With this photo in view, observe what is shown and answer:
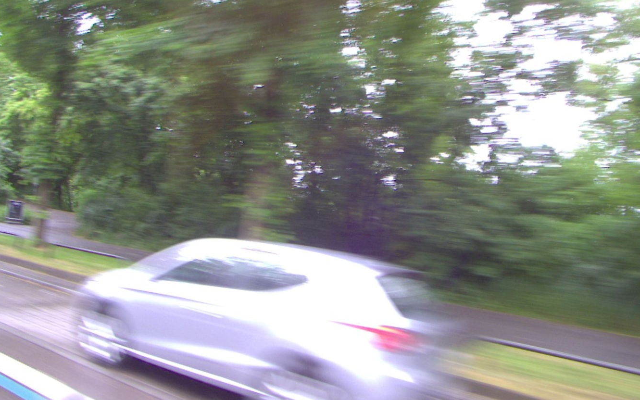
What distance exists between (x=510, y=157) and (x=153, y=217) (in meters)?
13.2

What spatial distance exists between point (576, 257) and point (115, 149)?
73.3 ft

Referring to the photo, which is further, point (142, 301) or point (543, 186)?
point (543, 186)

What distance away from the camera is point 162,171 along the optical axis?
23.7 m

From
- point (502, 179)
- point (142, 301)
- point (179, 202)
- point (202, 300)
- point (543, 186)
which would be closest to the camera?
point (202, 300)

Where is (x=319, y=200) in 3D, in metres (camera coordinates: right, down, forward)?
(-0.02, 0.06, 19.61)

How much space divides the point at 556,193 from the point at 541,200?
0.52m

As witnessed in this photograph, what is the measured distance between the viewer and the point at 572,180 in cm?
1298

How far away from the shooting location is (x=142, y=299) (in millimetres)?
4577

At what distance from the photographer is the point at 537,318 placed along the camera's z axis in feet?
32.7

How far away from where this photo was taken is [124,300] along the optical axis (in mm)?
4673

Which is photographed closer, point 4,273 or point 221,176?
point 4,273

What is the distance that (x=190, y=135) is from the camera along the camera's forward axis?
15.7 m

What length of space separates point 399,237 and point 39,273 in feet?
32.0

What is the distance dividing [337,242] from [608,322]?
10.3m

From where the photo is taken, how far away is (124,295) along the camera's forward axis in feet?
15.5

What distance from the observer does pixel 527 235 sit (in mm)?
11749

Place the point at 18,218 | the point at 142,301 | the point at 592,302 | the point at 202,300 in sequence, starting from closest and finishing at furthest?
the point at 202,300, the point at 142,301, the point at 592,302, the point at 18,218

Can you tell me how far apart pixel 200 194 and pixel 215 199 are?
72.1 inches

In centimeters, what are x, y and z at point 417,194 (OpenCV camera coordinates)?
(316, -15, 1532)

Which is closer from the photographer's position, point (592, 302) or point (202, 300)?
point (202, 300)

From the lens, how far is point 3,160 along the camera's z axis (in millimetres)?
33416

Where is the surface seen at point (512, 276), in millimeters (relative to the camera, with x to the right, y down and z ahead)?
(4909, 1864, 11686)
